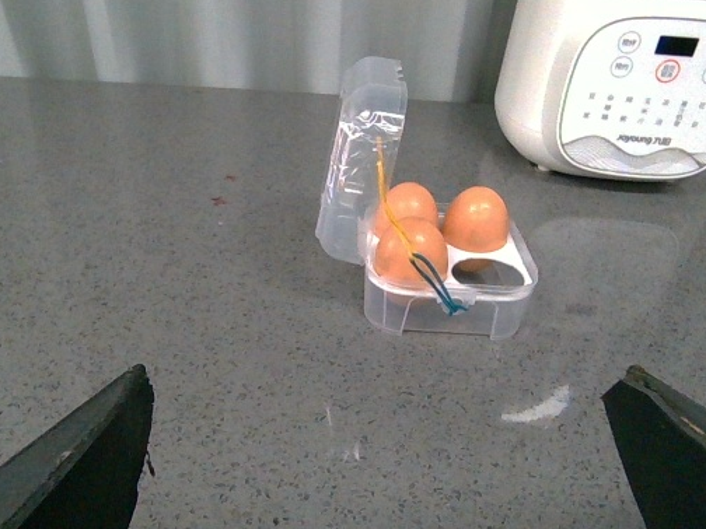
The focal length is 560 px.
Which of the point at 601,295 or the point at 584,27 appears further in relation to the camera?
the point at 584,27

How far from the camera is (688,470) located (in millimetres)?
83

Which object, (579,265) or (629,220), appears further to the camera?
(629,220)

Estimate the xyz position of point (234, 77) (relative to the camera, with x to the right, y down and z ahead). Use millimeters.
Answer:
(-158, -249, 739)

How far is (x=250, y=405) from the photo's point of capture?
0.272 metres

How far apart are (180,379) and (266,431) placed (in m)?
0.057

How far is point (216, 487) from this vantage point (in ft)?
0.758

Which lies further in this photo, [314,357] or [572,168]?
[572,168]

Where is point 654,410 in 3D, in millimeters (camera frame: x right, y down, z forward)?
(47, 23, 89)

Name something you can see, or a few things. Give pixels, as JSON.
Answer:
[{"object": "clear plastic box", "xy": [489, 309]}]

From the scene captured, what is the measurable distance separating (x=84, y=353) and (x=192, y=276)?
0.293 feet

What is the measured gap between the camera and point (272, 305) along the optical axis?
342 millimetres

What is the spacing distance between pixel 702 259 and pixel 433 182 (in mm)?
223

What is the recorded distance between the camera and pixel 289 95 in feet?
2.456

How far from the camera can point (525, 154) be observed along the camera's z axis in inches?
21.99

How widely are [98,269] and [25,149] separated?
0.252 m

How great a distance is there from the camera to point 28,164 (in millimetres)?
499

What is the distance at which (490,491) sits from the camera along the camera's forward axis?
0.792 feet
